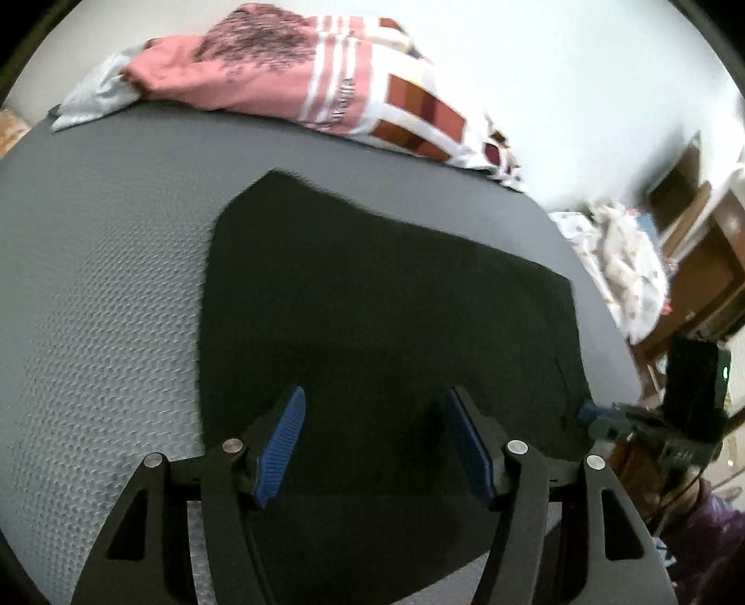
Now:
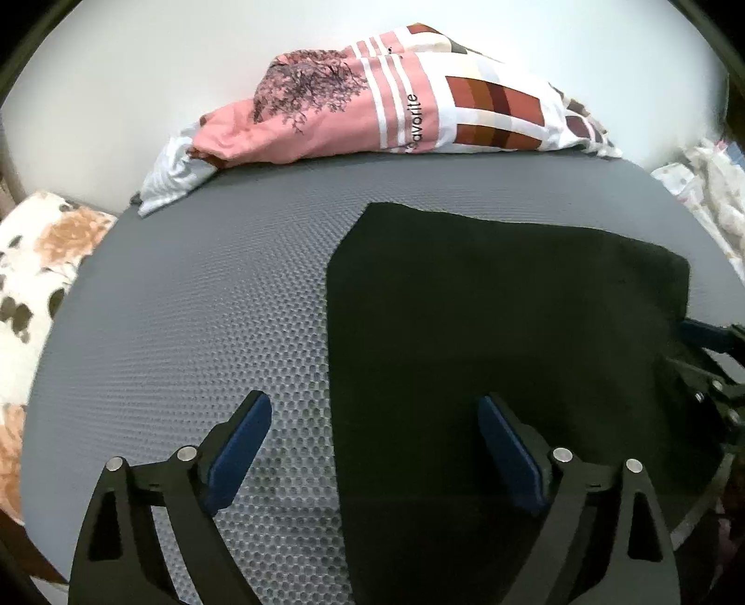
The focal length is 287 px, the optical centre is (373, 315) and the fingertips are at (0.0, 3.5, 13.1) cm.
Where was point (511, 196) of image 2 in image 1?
[406, 197]
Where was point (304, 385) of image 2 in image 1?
[171, 354]
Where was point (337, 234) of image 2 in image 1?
[230, 194]
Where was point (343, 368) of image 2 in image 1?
[217, 340]
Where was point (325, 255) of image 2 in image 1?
[214, 213]
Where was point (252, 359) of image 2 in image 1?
[121, 318]
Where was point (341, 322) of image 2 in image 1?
[220, 290]
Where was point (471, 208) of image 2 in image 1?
[368, 199]
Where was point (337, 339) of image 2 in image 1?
[213, 308]
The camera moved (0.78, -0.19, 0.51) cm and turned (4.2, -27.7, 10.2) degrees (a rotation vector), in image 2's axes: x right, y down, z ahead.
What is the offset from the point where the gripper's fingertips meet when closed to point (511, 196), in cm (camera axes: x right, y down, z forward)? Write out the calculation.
Same point in image 1: (406, 197)
Lens distortion: too large to triangulate
Depth by eye ≈ 26.7 cm
Right of the camera ≈ 15.0 cm
Down from the camera ≈ -12.9 cm
Offset = (right, down, depth) − fingertips = (15.0, -12.9, 26.7) − (0.0, 3.5, 13.1) = (15.0, -16.4, 13.6) cm
Is that point where the fingertips would close? no
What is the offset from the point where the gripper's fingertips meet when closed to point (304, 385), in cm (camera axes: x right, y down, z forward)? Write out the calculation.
Same point in image 1: (171, 354)
Lens distortion: too large to triangulate
Depth by eye ≈ 15.6 cm
Right of the camera ≈ -3.9 cm
Down from the camera ≈ 4.0 cm
Offset = (right, down, depth) − fingertips = (-3.9, 4.0, 15.6) − (0.0, 3.5, 13.1) = (-3.9, 0.5, 2.5) cm
Is that point where the fingertips would close? no
